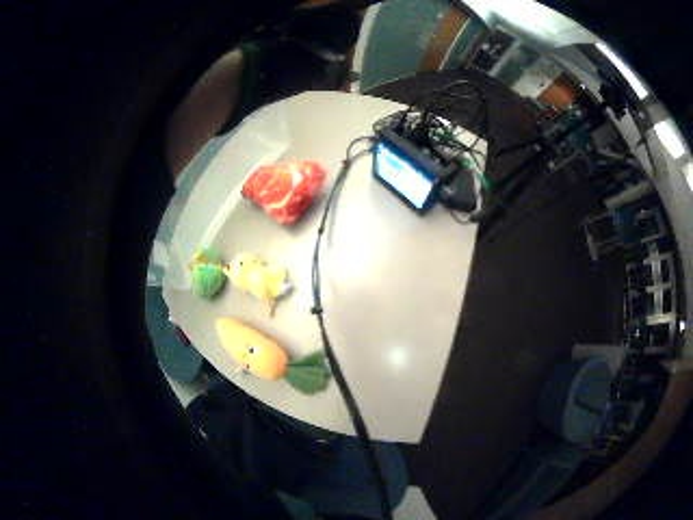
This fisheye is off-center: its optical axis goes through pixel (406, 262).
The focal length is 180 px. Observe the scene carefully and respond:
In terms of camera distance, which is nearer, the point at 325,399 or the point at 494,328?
the point at 325,399

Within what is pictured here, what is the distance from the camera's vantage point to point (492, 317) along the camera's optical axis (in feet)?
4.17

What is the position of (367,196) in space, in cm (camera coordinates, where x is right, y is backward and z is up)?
(-7.1, -30.2, 11.9)

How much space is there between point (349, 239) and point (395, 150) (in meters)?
0.15

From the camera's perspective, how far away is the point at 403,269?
285mm

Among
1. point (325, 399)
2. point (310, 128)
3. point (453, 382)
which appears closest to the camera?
point (325, 399)

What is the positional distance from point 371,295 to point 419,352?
11.7 cm

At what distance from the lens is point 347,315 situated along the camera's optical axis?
255 millimetres

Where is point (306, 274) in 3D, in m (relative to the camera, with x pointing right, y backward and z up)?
(-0.161, -0.258, -0.019)

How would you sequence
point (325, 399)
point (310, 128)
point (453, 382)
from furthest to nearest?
point (453, 382), point (310, 128), point (325, 399)

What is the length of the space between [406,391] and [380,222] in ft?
0.94

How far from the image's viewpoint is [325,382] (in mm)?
216

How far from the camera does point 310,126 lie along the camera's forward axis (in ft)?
1.04

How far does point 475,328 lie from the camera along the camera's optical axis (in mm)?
1239

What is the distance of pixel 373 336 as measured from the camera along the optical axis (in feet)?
0.83

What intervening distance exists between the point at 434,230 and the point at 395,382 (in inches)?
10.41

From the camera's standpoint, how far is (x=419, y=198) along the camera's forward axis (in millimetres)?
262

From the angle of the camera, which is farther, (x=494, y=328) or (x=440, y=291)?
(x=494, y=328)

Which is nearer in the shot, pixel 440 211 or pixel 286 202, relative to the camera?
pixel 286 202

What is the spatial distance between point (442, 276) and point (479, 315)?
45.87 inches

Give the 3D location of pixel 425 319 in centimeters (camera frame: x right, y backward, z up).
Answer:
(3.1, -27.2, -9.1)

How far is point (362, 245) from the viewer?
282mm

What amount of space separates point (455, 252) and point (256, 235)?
1.225 feet
